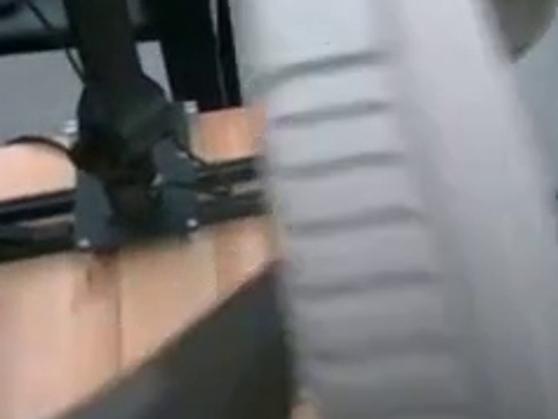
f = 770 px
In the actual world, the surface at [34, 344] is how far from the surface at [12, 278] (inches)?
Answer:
Best guess: 3.6 in.
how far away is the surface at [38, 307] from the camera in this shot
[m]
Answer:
0.777 m or so.
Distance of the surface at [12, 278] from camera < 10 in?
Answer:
nope
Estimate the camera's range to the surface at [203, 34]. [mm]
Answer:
Roughly 1081 mm.
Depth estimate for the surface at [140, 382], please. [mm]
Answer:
About 72 mm.
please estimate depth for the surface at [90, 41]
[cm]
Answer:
It's 65.7 cm away.
